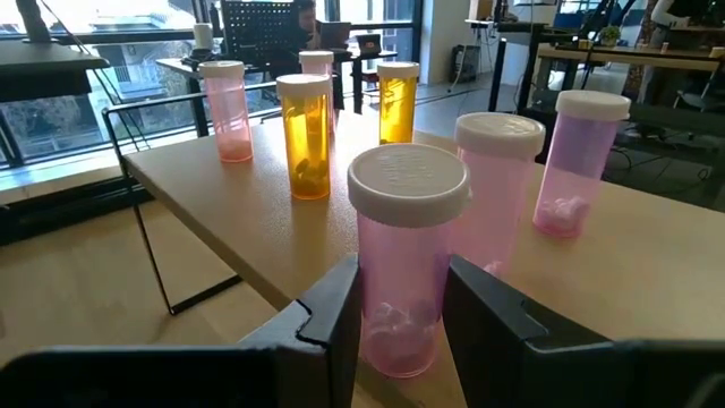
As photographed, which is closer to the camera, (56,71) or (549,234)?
(549,234)

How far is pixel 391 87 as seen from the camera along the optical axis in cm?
22.3

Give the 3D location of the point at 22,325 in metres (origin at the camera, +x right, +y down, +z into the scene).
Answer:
(-0.293, 0.102, 0.306)

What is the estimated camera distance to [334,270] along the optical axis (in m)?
0.091

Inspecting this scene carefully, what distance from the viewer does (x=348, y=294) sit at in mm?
78

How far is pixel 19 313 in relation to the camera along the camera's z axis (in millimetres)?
318

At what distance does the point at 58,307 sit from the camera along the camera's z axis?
1.067 ft

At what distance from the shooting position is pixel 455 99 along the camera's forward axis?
436.2cm

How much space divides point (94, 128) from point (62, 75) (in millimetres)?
2811

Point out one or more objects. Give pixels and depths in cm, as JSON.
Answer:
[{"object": "pink medicine bottle", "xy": [401, 262], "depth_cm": 8.4}]

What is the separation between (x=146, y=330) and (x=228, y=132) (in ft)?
0.625

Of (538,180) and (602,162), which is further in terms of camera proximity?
(538,180)

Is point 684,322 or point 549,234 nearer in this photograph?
point 684,322

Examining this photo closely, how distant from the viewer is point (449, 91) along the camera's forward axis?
464.7 centimetres

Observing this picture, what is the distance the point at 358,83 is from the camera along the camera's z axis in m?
2.968

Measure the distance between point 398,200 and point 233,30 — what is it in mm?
2173

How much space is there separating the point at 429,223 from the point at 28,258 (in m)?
0.490

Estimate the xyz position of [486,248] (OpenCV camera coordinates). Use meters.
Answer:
(0.040, 0.015, 0.127)
